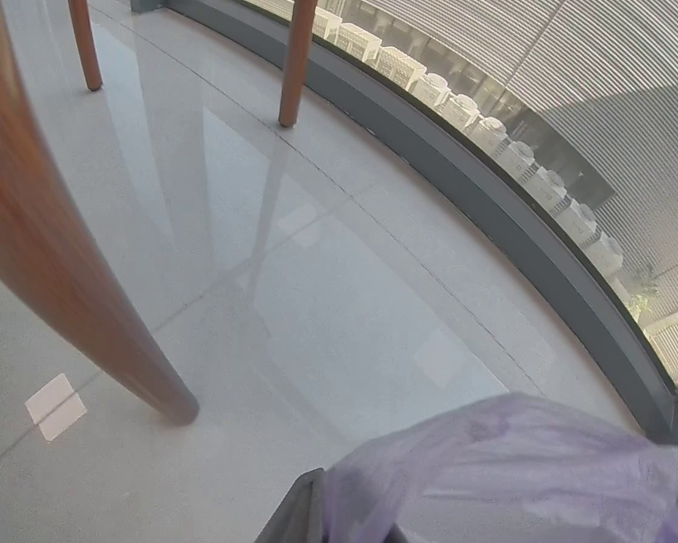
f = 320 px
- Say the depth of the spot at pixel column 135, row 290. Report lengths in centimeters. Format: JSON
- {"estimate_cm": 27.4}
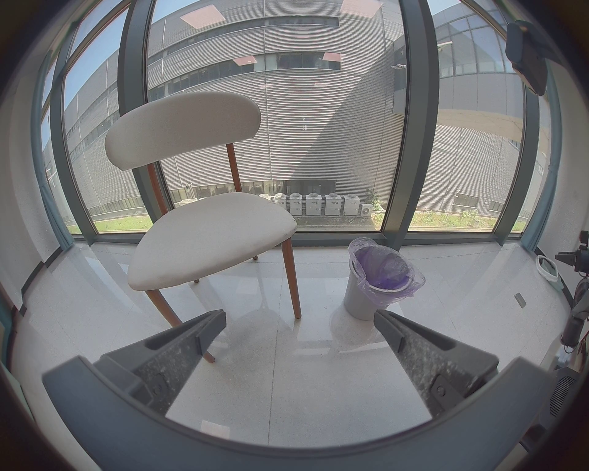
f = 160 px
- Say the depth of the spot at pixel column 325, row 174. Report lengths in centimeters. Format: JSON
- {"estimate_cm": 77.1}
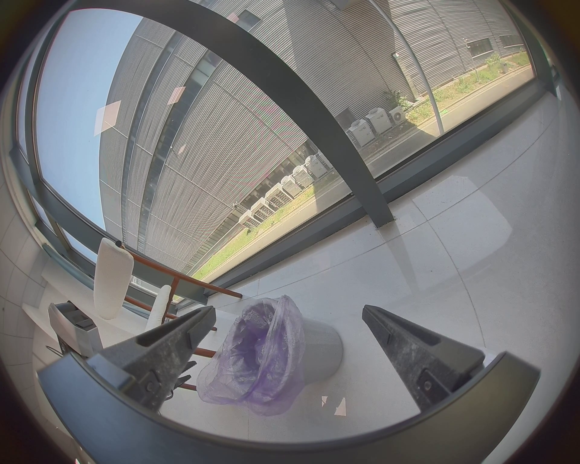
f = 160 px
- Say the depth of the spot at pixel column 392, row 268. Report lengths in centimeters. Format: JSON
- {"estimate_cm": 38.9}
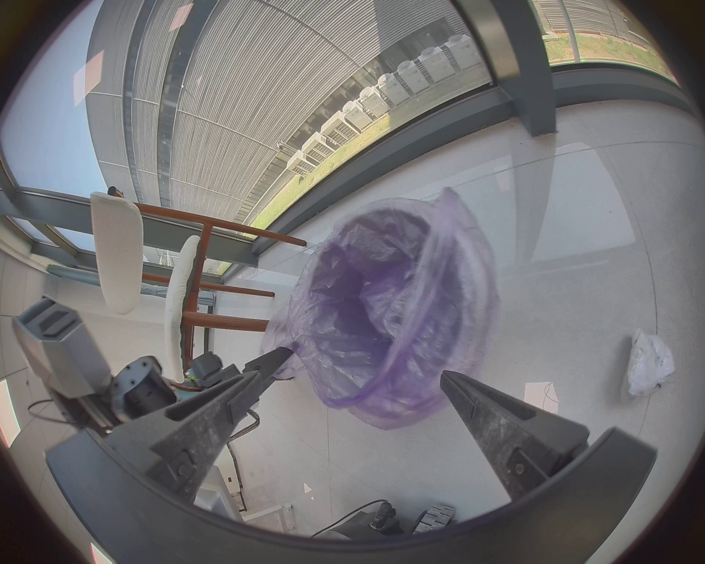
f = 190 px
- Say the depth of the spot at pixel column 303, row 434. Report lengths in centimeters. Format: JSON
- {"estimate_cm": 60.7}
